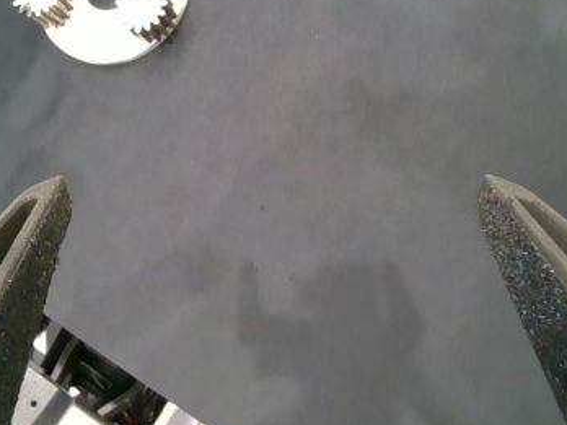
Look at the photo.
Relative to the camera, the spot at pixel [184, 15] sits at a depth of 17 inches.
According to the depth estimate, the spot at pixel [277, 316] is 16 inches from the camera.
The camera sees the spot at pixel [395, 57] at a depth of 16 inches.
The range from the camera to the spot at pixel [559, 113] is 15 inches.
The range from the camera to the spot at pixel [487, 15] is 16 inches.
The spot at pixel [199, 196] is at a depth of 16 inches.
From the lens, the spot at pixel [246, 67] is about 16 inches away.
